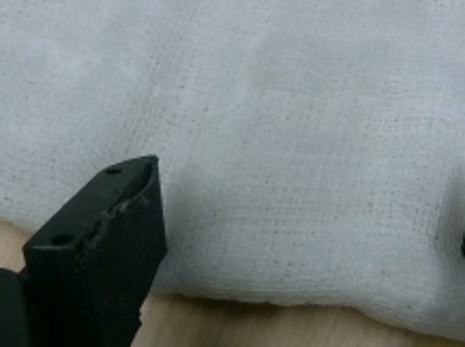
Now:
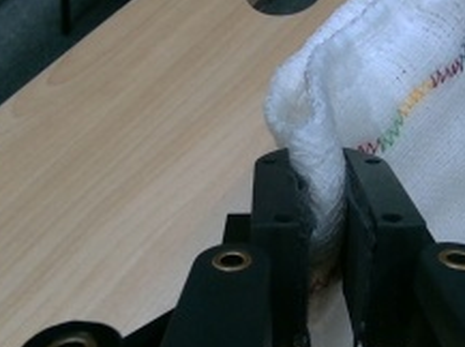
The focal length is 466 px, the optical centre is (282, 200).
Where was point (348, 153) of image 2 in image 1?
moved
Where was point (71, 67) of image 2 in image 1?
out of view
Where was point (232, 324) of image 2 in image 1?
on the gripper
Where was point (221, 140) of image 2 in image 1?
out of view
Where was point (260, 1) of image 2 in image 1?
out of view
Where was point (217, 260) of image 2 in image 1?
on the gripper
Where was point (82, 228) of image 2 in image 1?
out of view
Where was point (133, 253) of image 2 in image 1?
out of view
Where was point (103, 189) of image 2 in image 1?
out of view
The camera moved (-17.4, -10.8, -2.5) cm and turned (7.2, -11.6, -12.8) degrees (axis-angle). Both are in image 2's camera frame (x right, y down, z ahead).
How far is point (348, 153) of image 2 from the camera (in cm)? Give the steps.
In image 1: it moved, so can't triangulate
Estimated depth ≈ 9.9 cm
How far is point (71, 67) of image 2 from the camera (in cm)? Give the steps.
In image 1: out of view, so can't triangulate
Estimated depth ≈ 28.1 cm
